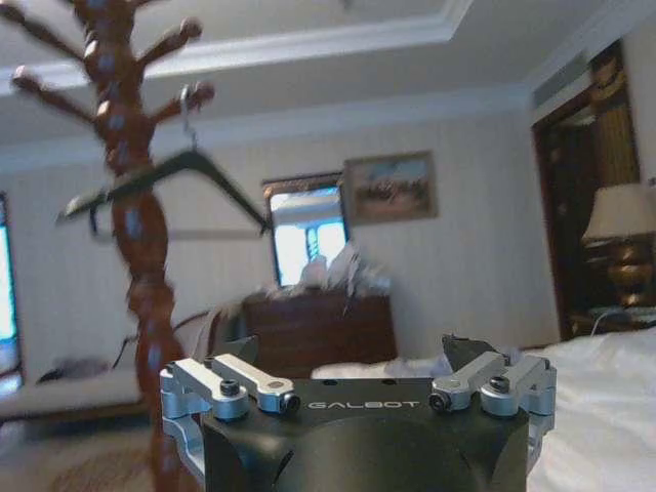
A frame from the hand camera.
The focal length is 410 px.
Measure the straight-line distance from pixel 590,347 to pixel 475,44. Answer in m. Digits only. 2.26
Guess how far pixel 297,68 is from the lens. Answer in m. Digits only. 2.91
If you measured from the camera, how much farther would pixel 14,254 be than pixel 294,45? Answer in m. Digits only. 0.91
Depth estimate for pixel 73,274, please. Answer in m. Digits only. 3.63
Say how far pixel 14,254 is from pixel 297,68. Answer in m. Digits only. 3.04
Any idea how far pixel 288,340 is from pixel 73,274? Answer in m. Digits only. 2.11
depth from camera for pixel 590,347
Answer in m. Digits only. 1.62
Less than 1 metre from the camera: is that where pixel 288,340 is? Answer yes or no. no
